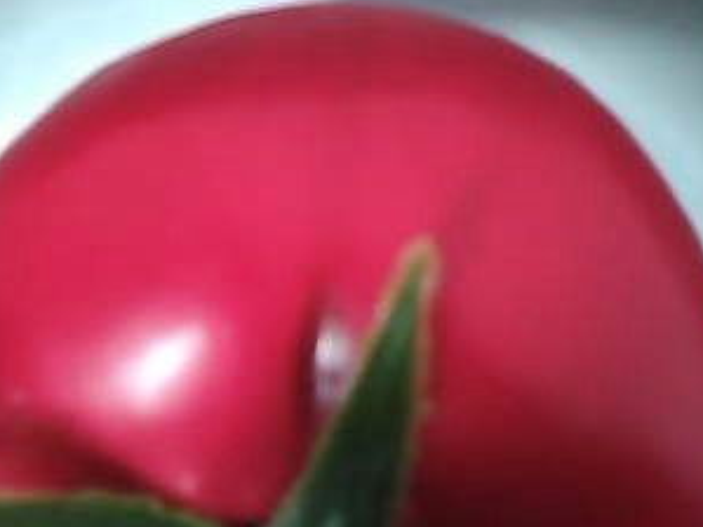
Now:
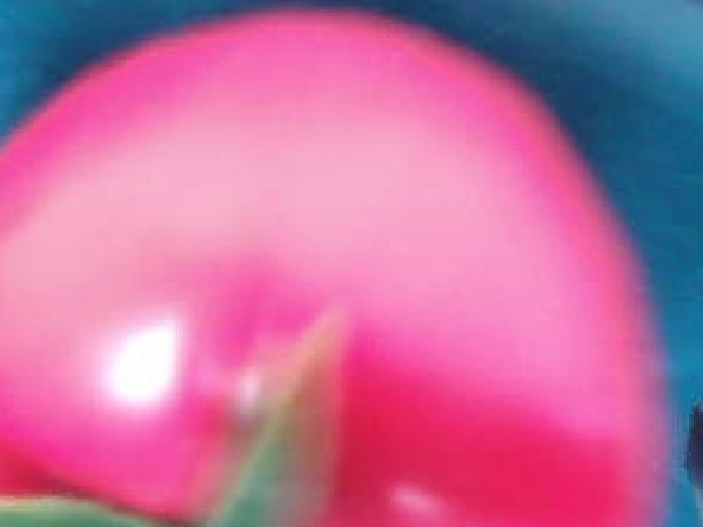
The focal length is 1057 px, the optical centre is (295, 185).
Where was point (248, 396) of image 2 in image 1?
moved
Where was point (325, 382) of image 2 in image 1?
moved
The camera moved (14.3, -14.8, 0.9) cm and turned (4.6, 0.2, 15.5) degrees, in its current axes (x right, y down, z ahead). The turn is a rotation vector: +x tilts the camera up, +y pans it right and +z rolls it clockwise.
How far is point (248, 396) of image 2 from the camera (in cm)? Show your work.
Match in image 1: it moved, so can't triangulate
Depth by eye ≈ 8.0 cm
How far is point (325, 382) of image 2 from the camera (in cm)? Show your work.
Match in image 1: it moved, so can't triangulate
Depth by eye ≈ 8.1 cm
